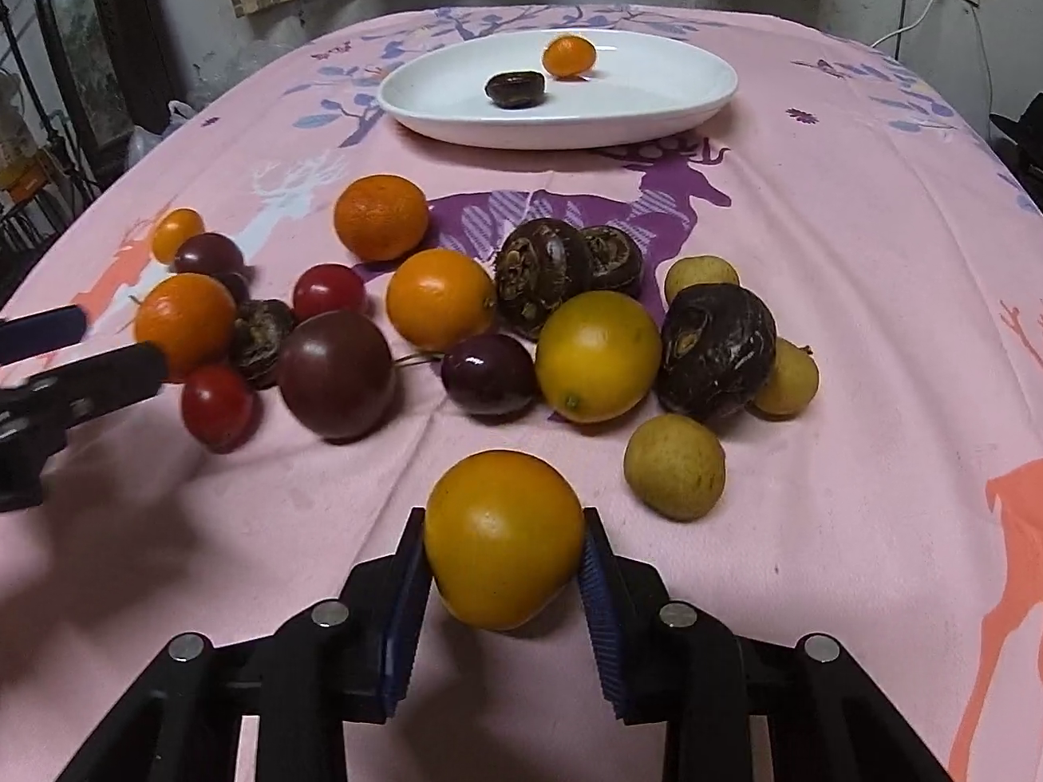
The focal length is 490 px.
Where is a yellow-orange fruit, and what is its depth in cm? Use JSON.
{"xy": [503, 536], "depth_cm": 9.6}
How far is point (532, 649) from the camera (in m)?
0.11
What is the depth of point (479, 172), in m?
0.26
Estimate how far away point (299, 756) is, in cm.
4.4
